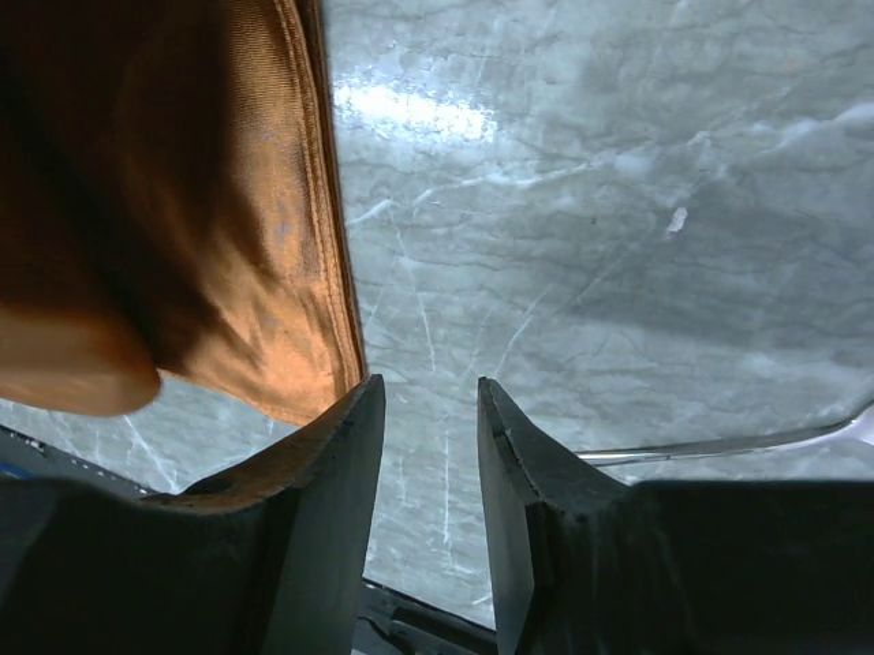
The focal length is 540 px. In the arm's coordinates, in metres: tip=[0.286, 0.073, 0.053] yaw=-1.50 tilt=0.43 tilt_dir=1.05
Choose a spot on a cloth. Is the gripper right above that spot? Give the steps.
Cloth: at (171, 224)
Spot straight below the gripper: (476, 309)
Error right in the image ≈ -0.115 m
Error up in the image ≈ 0.017 m
Image right, in the arm's axes = (cos(yaw), sin(yaw)) = (cos(-1.50), sin(-1.50)) = (0.071, -0.997)
Image up, in the arm's axes = (-sin(yaw), cos(yaw)) = (0.997, 0.071)
Move = error right × image right + error up × image up = -0.115 × (0.071, -0.997) + 0.017 × (0.997, 0.071) = (0.009, 0.116) m
New position = tip + move = (0.286, 0.073) + (0.009, 0.116) = (0.295, 0.189) m
Distance to move = √(0.009² + 0.116²) = 0.116 m
Lined up (within 0.02 m)? 0.116 ≥ 0.02, so no
